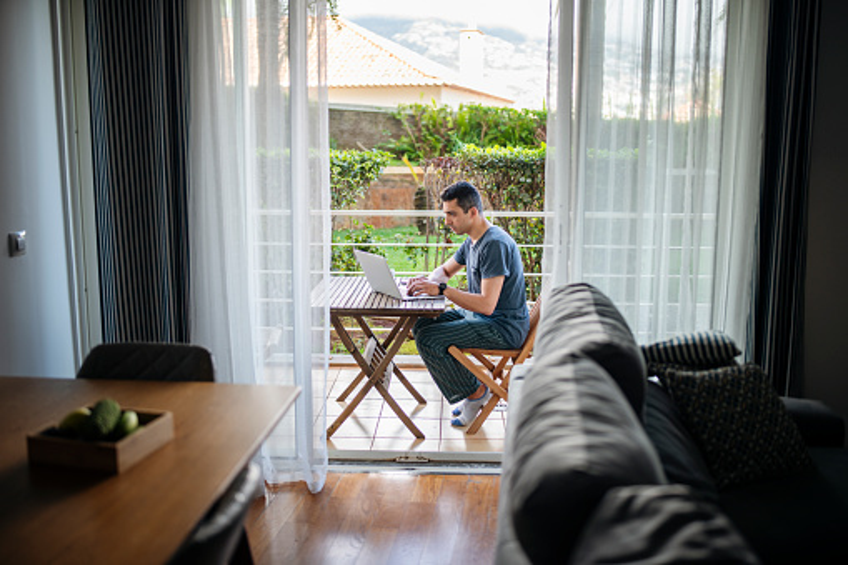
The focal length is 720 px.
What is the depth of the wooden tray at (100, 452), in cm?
143.9
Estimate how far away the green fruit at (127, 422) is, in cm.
148.5
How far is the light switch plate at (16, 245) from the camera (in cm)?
248.3
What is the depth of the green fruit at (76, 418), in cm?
147.7
